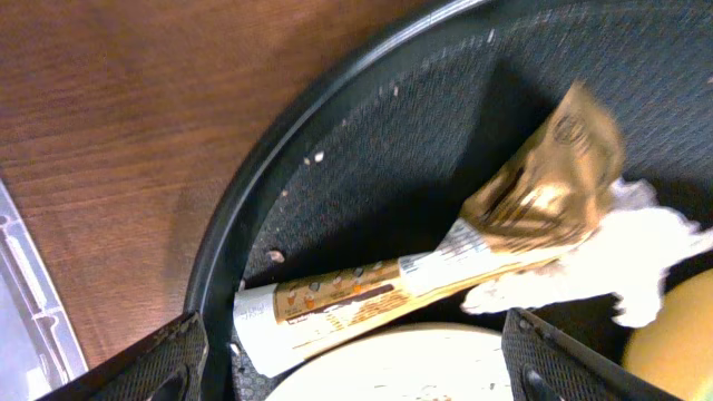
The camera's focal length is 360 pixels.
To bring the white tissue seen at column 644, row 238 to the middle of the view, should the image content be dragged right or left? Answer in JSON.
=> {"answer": "left"}
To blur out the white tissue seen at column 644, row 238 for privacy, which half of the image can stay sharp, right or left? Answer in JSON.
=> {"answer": "left"}
